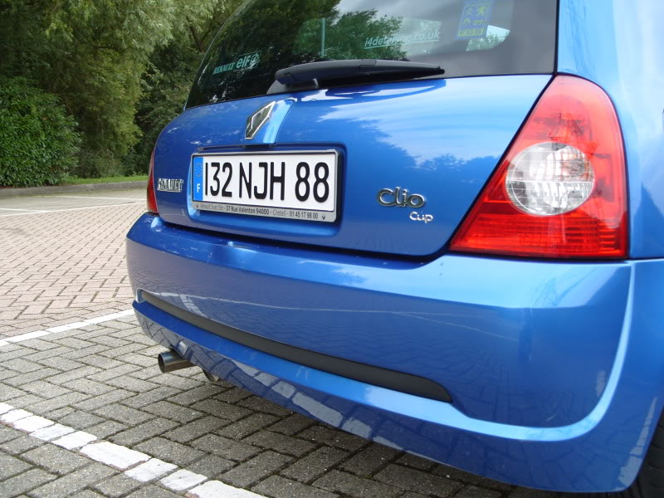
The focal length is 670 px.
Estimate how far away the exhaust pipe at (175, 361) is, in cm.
180.6
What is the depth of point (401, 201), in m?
1.166
